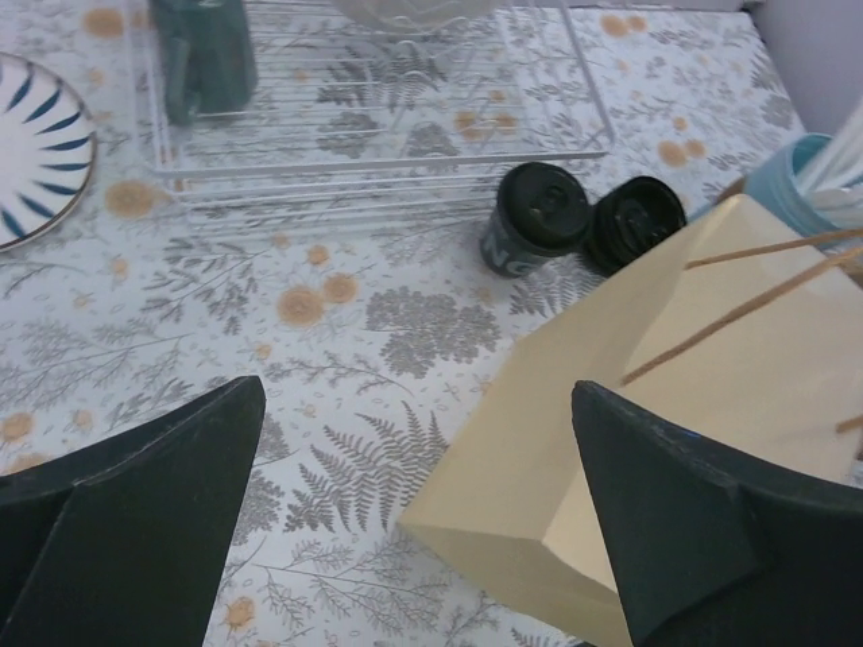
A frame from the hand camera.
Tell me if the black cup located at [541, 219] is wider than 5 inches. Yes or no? no
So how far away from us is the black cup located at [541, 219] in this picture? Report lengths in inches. 17.5
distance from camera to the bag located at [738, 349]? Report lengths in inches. 9.8
